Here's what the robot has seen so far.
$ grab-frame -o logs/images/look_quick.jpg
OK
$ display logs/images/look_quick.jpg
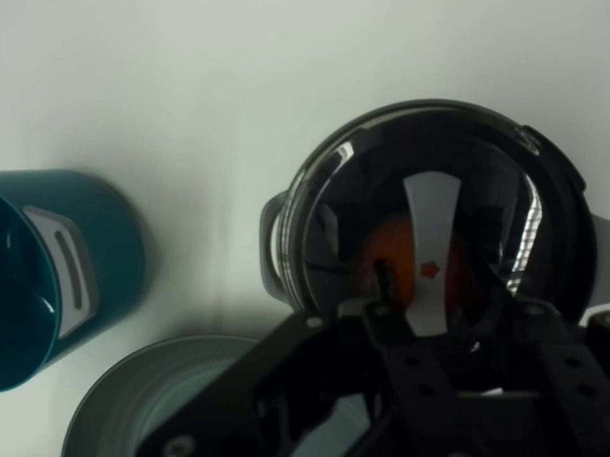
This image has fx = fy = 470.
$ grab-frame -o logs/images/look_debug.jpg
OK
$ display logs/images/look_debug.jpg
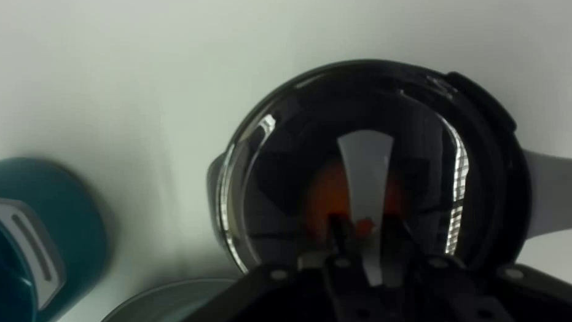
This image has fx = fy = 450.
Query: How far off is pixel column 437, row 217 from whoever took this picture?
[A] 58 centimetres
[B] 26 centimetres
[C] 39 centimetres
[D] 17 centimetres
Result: D
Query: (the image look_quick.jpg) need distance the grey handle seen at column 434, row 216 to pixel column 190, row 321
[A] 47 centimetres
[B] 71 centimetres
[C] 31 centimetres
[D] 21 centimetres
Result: D
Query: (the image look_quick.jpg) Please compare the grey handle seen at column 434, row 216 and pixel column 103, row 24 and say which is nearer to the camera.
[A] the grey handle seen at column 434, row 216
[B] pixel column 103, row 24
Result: A
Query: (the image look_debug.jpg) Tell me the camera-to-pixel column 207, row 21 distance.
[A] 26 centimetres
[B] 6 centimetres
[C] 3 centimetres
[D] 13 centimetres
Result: A
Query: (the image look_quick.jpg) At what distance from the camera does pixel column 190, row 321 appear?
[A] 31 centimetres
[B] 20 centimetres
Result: A
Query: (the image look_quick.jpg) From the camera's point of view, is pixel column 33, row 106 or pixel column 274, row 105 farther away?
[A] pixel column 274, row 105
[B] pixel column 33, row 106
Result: B
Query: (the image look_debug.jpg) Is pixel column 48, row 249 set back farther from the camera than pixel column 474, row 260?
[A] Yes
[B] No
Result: A
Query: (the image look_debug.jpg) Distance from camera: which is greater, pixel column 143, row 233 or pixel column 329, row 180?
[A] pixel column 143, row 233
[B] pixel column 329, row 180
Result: A
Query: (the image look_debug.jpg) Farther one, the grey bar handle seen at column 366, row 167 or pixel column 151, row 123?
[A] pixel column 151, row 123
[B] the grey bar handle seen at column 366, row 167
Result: A
